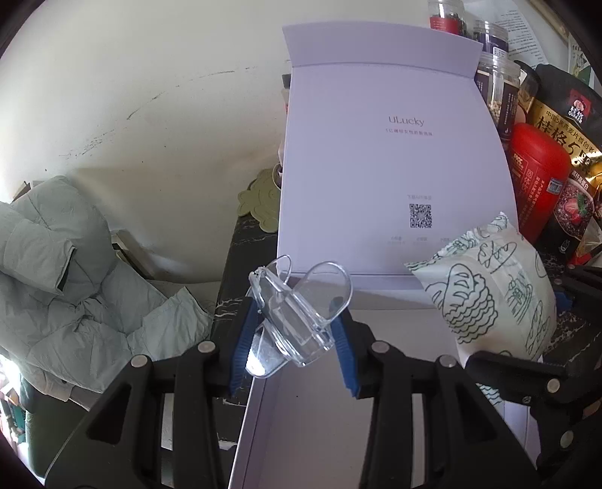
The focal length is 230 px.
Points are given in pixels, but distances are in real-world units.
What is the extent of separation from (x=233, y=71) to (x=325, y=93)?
194 mm

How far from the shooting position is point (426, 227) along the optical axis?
0.518 feet

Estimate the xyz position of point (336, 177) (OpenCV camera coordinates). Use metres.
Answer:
(0.034, -0.051, 0.178)

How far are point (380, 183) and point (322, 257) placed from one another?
74mm

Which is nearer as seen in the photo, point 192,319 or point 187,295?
point 192,319

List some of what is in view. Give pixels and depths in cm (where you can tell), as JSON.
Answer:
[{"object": "open white gift box", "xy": [394, 150], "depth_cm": 17.1}, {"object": "clear plastic clip", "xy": [297, 315]}]

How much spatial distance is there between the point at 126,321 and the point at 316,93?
64.7 cm

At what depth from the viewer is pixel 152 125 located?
335 millimetres

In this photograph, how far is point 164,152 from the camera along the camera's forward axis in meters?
0.379

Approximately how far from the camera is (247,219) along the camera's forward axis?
32.4cm

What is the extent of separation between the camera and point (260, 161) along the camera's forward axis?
1.311 feet

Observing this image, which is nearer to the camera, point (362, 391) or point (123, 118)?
point (362, 391)

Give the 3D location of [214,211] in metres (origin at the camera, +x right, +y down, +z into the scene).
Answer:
(-0.175, -0.064, 0.488)

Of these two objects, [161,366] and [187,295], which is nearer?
[161,366]

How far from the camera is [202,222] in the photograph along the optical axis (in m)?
0.512

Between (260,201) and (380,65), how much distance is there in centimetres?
25.3

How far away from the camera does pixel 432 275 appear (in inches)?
3.69

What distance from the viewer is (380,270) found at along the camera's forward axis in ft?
0.534
